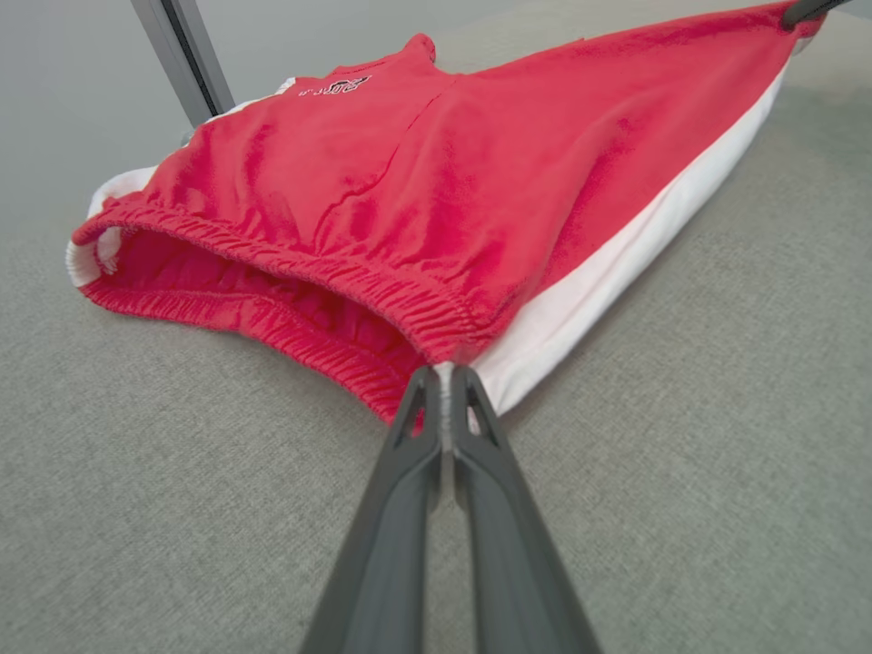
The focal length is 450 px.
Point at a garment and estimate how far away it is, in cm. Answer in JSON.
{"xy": [409, 219], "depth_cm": 17.1}
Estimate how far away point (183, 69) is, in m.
0.526
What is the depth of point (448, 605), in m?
0.122
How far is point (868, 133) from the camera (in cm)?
27.3
